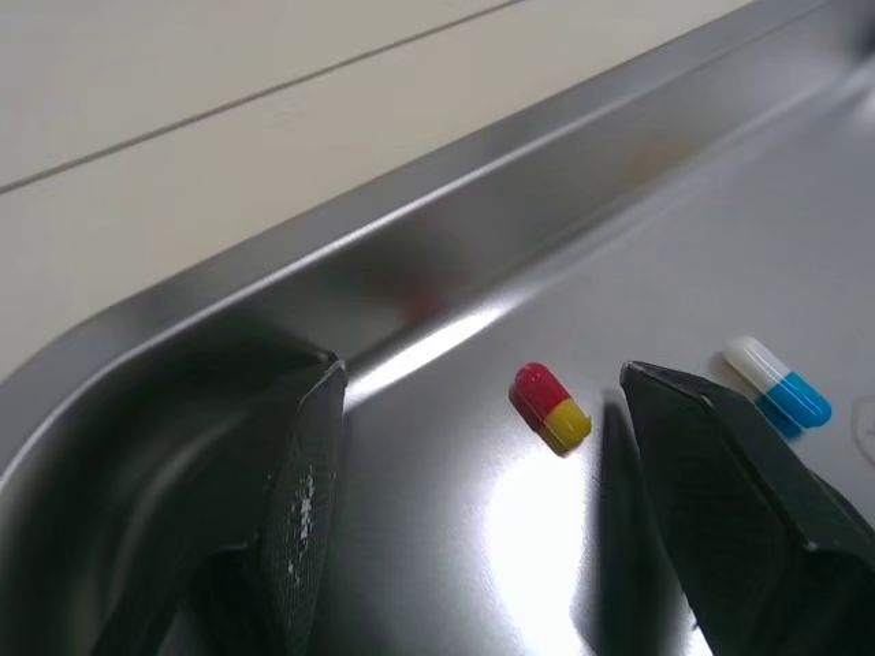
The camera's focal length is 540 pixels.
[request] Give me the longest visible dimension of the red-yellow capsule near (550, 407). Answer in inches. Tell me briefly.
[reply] A ruler laid along the red-yellow capsule near (550, 407) would read about 0.7 inches.
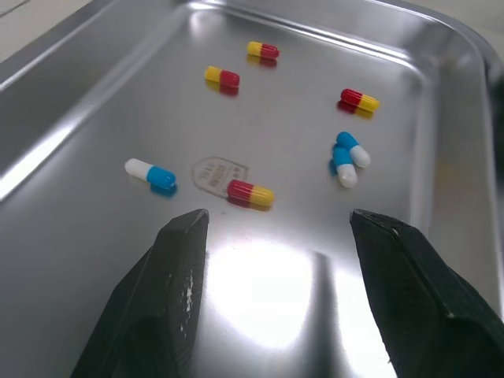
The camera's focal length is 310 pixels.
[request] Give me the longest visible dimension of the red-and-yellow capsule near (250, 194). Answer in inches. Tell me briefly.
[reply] A ruler laid along the red-and-yellow capsule near (250, 194) would read about 0.8 inches.
